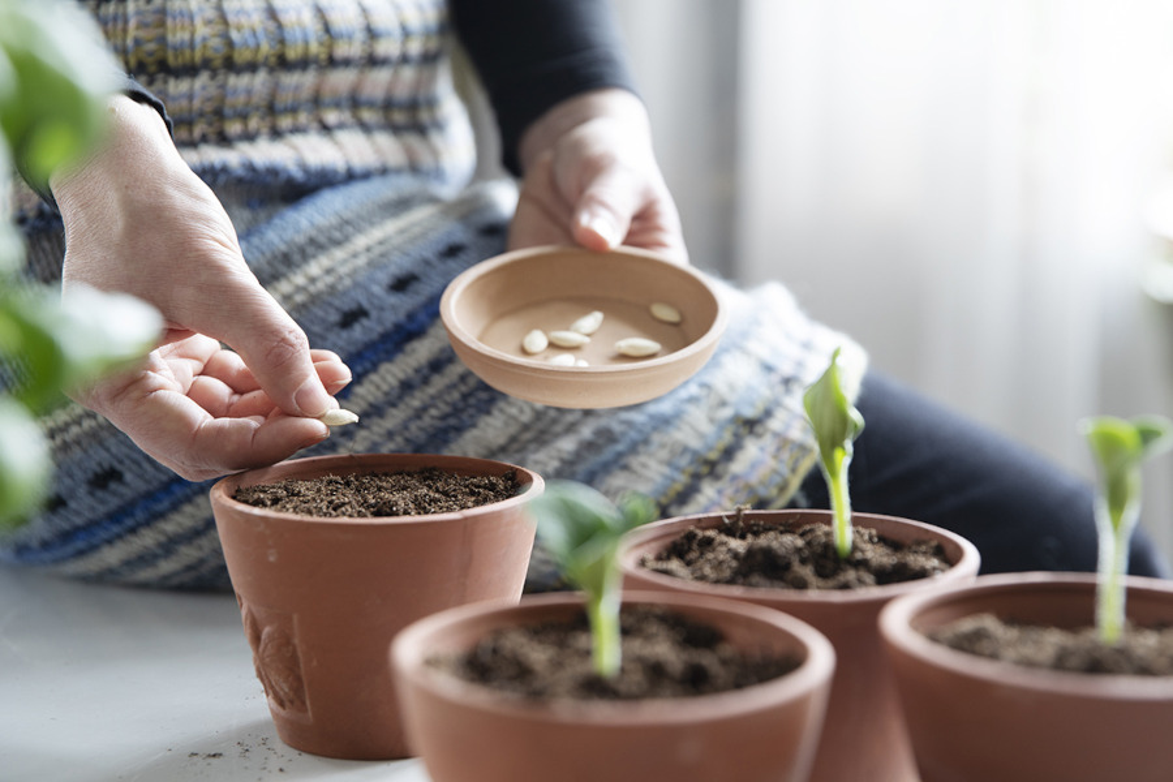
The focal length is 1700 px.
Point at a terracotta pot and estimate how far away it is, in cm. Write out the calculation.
Location: (357, 592)
Edges: (261, 680), (508, 464)
Span in pixels = sqrt((508 - 261)^2 + (680 - 464)^2) = 328 px
Real span: about 11.3 cm
Distance = focal length * real span / span in pixels = 1700 * 11.3 / 328 = 58.6 cm
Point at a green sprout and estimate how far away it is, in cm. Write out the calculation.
Location: (834, 442)
Edges: (832, 353), (845, 557)
Span in pixels = sqrt((845 - 832)^2 + (557 - 353)^2) = 204 px
Real span: about 6.7 cm
Distance = focal length * real span / span in pixels = 1700 * 6.7 / 204 = 55.8 cm
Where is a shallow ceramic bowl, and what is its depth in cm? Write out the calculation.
Location: (566, 299)
Edges: (441, 317), (722, 327)
Span in pixels = sqrt((722 - 441)^2 + (327 - 317)^2) = 281 px
Real span: about 12.9 cm
Distance = focal length * real span / span in pixels = 1700 * 12.9 / 281 = 78.0 cm
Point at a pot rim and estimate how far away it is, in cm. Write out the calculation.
Location: (630, 708)
Edges: (391, 657), (833, 669)
Span in pixels = sqrt((833 - 391)^2 + (669 - 657)^2) = 442 px
Real span: about 11.8 cm
Distance = focal length * real span / span in pixels = 1700 * 11.8 / 442 = 45.4 cm
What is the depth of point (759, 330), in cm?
87.4
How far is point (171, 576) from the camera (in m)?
0.85
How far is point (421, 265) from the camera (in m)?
0.84
